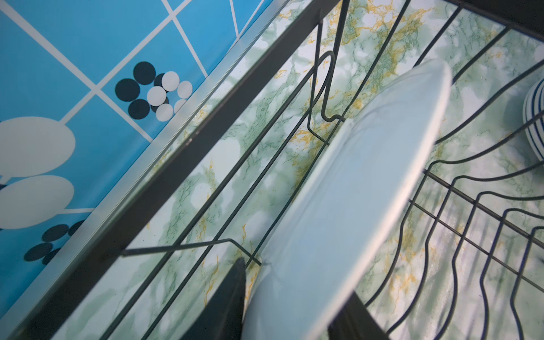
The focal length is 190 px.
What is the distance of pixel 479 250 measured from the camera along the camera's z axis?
0.20 meters

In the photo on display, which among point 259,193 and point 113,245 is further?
point 259,193

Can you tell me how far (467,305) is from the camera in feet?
0.60

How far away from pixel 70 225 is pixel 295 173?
0.27m

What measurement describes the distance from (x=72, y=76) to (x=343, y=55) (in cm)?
30.6

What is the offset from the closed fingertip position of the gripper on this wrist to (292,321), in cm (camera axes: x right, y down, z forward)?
(0.3, -0.3, -3.5)

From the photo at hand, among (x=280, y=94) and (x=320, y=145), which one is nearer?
(x=320, y=145)

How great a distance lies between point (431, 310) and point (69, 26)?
396 millimetres

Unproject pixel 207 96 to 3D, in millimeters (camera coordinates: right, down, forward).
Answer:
(-109, -82, 270)

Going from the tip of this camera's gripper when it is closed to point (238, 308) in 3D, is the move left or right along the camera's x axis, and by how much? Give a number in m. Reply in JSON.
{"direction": "left", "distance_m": 0.017}

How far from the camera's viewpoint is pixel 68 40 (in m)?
0.16

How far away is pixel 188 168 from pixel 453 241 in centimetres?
26.3

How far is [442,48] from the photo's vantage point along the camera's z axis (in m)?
0.28

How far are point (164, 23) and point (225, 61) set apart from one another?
3.66 inches

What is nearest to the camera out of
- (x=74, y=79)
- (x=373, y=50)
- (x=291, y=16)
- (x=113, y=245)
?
(x=113, y=245)

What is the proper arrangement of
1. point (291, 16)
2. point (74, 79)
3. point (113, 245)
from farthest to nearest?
point (291, 16)
point (74, 79)
point (113, 245)

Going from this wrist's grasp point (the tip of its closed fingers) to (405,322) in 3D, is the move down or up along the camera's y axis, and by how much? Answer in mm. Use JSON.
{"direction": "down", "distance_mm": 96}

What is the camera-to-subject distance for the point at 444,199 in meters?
0.21

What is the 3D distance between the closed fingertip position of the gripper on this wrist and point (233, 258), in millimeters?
128

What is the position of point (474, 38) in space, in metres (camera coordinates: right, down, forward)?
(0.290, -0.170, 0.289)

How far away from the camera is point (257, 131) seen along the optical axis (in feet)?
0.80

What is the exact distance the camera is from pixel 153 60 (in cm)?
22.0

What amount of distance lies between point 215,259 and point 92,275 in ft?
0.49

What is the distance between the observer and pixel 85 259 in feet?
0.20

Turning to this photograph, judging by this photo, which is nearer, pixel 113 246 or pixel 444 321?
pixel 113 246

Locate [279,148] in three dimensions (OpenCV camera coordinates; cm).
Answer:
(-0.5, -1.1, 23.3)

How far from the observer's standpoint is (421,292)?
0.19 meters
